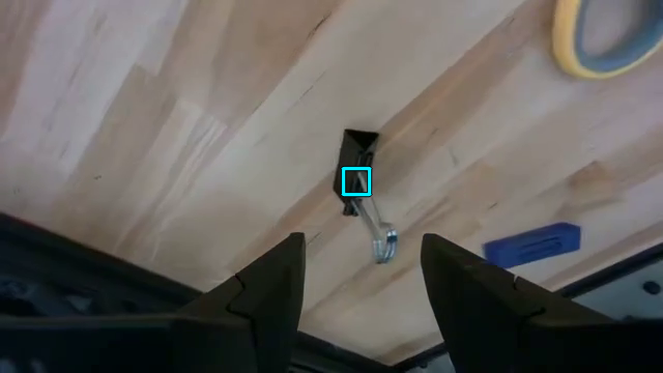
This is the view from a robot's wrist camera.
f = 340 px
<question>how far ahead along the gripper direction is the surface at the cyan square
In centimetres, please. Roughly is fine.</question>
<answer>4</answer>
